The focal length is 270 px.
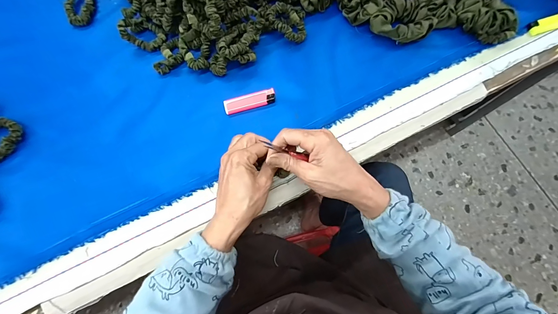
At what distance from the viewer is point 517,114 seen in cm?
129.3

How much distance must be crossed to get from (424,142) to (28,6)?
1.36m

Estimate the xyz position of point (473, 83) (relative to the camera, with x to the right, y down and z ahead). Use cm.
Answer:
(31.3, -11.9, 42.6)

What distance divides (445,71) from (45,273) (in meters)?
0.66

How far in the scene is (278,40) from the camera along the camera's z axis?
0.47 metres

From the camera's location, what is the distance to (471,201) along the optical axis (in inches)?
45.30

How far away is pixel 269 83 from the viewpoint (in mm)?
445

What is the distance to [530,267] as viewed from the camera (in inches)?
42.70

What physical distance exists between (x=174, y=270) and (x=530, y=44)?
2.086 feet

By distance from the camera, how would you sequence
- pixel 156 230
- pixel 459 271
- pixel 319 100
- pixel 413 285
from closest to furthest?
pixel 459 271, pixel 413 285, pixel 156 230, pixel 319 100

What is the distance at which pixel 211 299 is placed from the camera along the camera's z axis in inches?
12.05

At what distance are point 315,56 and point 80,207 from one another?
0.43 metres

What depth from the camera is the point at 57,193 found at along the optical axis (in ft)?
1.33

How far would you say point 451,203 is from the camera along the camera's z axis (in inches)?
45.09

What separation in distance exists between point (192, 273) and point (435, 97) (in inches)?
16.88

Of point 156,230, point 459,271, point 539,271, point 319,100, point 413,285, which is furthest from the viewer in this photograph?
point 539,271

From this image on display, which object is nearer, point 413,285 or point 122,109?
point 413,285

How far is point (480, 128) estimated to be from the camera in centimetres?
125.6

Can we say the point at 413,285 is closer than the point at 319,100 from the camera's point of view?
Yes

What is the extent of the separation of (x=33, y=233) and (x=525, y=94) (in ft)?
6.19

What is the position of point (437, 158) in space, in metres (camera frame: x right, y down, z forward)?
(0.721, 0.006, 1.211)

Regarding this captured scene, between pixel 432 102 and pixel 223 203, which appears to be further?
pixel 432 102

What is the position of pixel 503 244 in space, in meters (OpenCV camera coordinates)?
(0.930, 0.359, 1.106)
